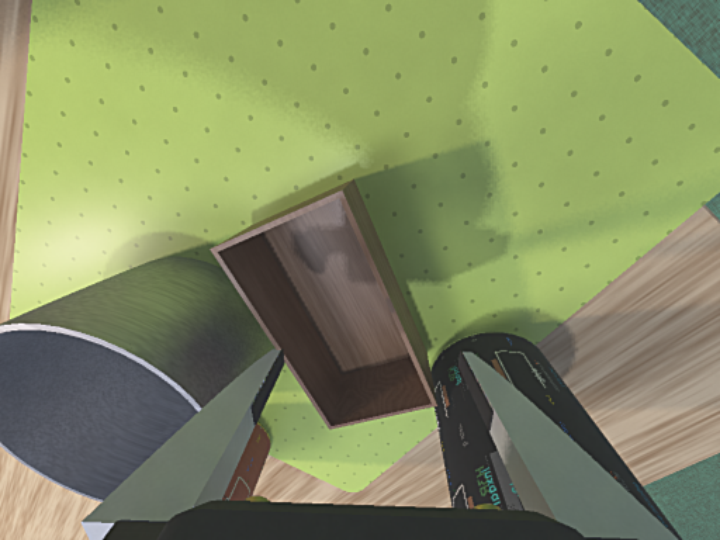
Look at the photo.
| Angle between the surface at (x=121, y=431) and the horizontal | 88 deg |
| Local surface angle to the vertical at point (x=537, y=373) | 0 deg |
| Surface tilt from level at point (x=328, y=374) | 90 deg |
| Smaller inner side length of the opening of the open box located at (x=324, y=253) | 0.060 m |
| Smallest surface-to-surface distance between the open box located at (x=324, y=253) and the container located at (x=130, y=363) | 0.019 m |
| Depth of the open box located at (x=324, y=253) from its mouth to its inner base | 0.039 m |
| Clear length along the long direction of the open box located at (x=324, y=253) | 0.115 m |
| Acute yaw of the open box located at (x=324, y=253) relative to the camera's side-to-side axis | 66 deg |
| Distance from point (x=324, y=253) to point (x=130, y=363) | 0.166 m |
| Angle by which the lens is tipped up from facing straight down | 24 deg |
